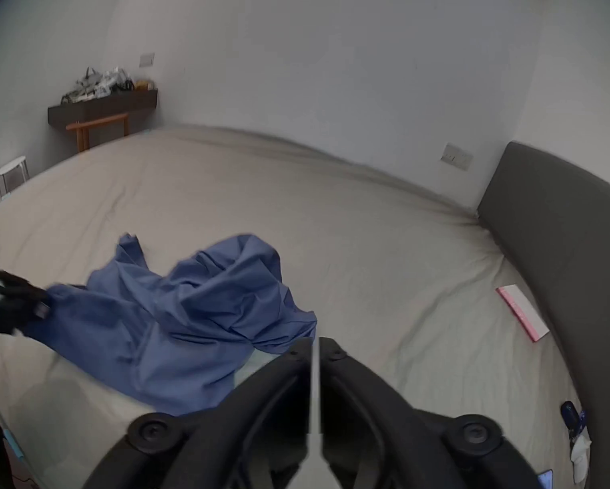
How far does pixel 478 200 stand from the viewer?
1.072 metres

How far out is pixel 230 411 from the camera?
55 mm

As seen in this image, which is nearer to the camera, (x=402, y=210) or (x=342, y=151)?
(x=402, y=210)

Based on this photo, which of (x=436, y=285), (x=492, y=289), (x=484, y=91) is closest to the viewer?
(x=436, y=285)

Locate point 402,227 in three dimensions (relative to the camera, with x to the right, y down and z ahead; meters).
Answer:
(0.307, -0.055, 0.669)

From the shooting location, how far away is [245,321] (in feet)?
0.845

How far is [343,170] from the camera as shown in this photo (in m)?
0.989

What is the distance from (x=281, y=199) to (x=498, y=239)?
3.264 feet

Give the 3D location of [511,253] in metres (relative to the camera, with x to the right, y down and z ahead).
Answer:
(0.878, 0.038, 0.702)

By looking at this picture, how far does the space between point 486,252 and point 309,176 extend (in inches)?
29.63

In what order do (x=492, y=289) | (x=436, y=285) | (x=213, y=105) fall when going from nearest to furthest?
(x=436, y=285) → (x=492, y=289) → (x=213, y=105)

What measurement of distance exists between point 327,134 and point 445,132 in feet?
2.115

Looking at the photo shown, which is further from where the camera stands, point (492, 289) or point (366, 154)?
point (366, 154)

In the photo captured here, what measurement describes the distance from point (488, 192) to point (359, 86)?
90.0 centimetres

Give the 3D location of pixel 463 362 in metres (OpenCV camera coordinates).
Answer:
(0.282, 0.214, 0.305)

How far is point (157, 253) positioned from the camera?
36.6cm

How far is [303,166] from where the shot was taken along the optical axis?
2.978 feet

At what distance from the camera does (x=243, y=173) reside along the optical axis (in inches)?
28.70

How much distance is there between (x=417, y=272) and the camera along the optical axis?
1.615 feet

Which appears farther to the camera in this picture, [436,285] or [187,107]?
[187,107]

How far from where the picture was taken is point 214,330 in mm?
235

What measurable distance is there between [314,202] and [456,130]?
0.942 meters

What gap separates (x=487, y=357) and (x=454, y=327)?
0.102 m
